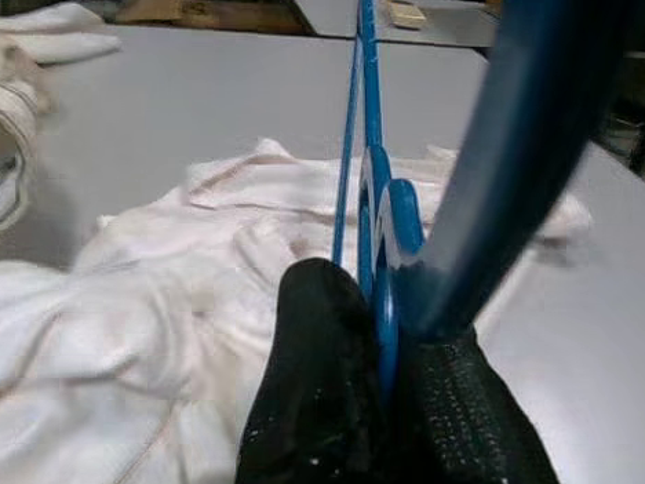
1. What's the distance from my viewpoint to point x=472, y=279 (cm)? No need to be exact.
6 cm
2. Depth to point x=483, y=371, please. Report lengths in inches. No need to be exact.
3 in
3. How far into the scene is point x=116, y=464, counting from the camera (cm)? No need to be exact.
15 cm
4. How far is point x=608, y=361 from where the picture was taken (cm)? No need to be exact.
29 cm
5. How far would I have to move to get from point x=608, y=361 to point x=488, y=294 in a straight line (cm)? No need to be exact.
27 cm
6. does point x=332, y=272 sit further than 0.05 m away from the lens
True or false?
True
